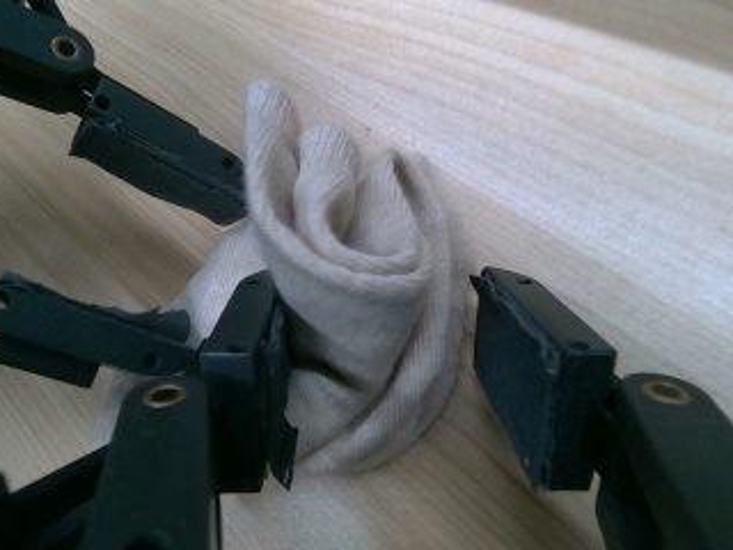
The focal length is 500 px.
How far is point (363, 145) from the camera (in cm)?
13.6
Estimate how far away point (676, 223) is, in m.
0.106
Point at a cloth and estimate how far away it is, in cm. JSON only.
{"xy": [383, 372], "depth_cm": 8.4}
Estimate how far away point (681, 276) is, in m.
0.102
